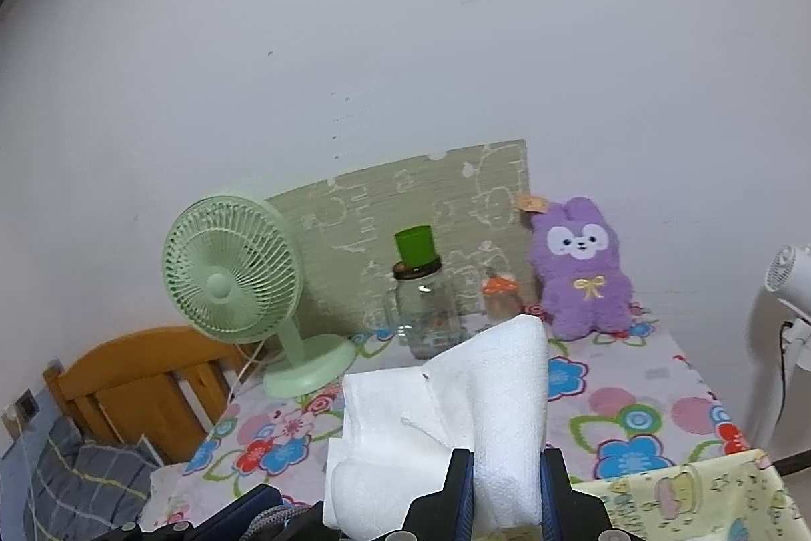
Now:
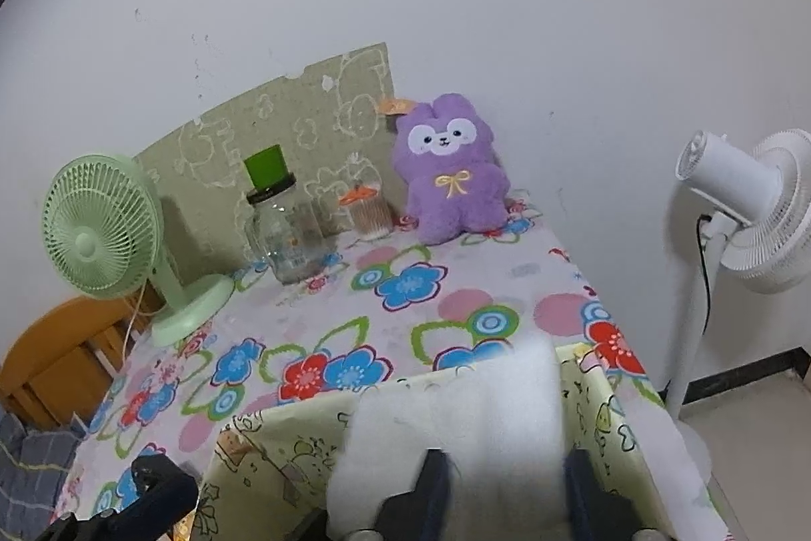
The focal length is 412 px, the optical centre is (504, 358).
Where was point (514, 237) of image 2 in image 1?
[640, 341]
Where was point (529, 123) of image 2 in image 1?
[645, 230]
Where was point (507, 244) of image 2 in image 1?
[635, 346]
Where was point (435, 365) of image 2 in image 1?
[599, 455]
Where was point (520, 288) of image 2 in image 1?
[656, 390]
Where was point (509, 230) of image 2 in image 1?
[634, 333]
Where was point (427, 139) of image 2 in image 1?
[566, 241]
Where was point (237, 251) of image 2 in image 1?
[356, 315]
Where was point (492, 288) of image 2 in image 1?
[632, 388]
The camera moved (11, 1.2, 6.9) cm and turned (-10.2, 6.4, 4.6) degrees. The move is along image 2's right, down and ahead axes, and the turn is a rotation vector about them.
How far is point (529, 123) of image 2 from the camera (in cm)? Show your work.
In image 1: (645, 230)
Lens distortion: too large to triangulate
Estimated depth ~ 56.3 cm
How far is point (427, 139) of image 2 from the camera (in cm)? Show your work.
In image 1: (566, 241)
Lens distortion: too large to triangulate
Estimated depth ~ 47.5 cm
